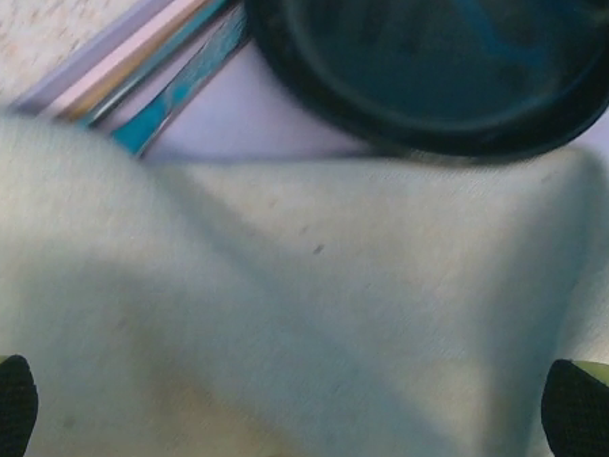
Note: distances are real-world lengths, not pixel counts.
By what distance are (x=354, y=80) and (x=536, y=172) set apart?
0.070 m

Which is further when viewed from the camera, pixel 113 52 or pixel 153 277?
pixel 113 52

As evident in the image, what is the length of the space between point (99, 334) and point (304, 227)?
6.6cm

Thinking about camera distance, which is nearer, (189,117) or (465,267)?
(465,267)

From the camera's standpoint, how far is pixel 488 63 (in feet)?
0.678

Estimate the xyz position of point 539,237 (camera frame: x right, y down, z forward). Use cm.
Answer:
(7.1, 0.3, 16.4)

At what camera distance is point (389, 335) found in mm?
148

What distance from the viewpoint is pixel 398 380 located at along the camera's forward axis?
0.459 feet

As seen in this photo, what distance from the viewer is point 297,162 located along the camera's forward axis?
17.3cm

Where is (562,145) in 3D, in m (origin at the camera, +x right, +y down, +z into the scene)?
(0.088, -0.029, 0.182)

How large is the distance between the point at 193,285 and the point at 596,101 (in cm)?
15.8

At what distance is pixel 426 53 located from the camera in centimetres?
20.8

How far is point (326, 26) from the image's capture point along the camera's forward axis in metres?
0.203

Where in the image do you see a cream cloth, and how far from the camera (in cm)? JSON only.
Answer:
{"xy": [255, 304], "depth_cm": 12.7}

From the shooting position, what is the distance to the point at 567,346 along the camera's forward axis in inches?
5.23

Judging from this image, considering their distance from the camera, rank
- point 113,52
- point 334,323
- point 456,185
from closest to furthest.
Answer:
point 334,323 < point 456,185 < point 113,52

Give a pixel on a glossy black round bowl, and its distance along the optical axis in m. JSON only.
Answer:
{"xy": [437, 12], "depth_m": 0.215}

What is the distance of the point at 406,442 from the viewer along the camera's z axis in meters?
0.127

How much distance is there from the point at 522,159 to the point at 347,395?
0.102 meters
